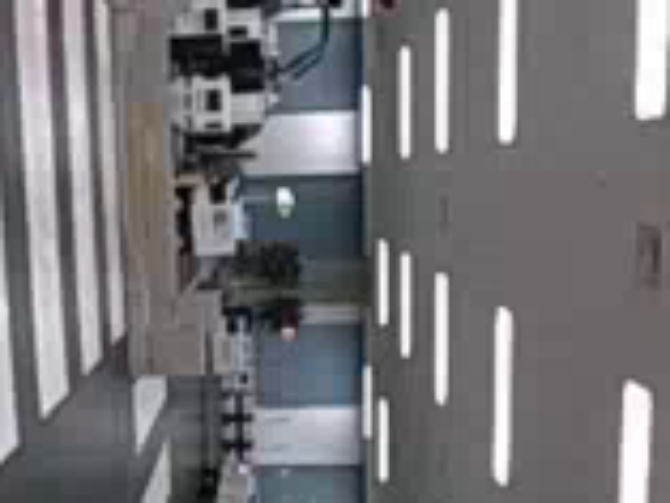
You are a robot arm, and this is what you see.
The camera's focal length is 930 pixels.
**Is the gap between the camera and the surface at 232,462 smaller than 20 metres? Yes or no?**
yes

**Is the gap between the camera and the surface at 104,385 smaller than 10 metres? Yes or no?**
yes

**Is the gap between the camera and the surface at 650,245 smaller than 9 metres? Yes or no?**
yes

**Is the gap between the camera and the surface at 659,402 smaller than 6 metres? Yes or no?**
yes

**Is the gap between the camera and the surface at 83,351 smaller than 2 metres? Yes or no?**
no

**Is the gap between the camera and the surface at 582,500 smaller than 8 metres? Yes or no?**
yes

